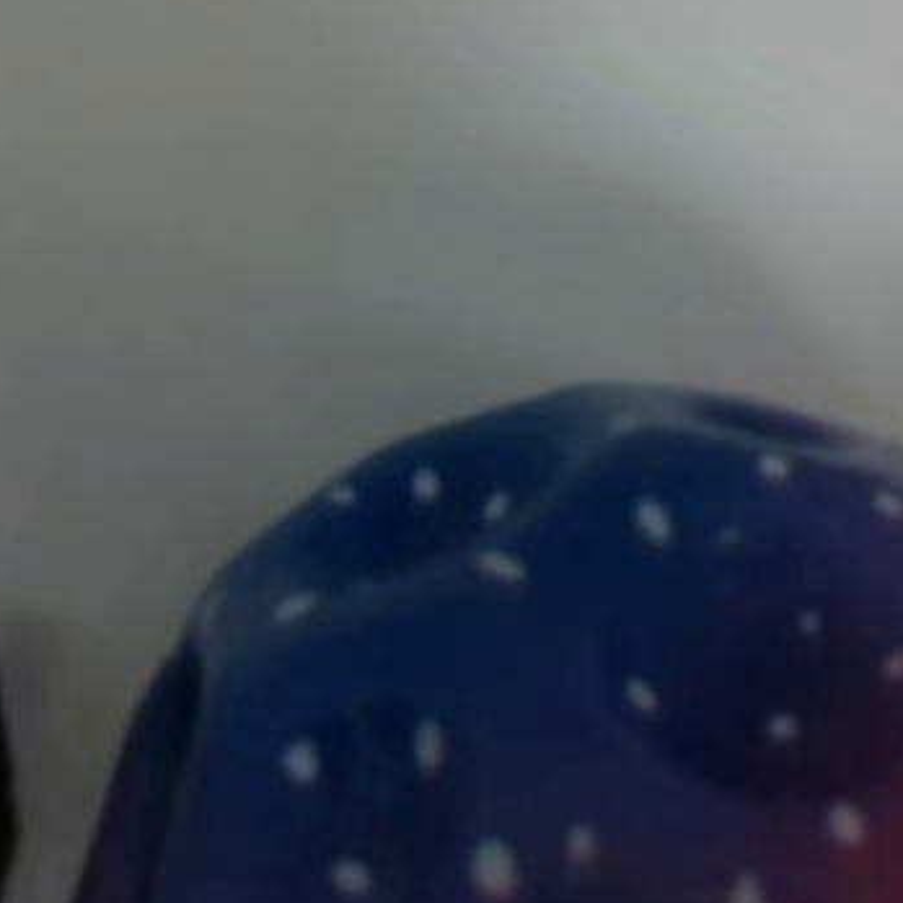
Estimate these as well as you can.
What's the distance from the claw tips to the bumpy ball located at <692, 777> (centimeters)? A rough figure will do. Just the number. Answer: 3
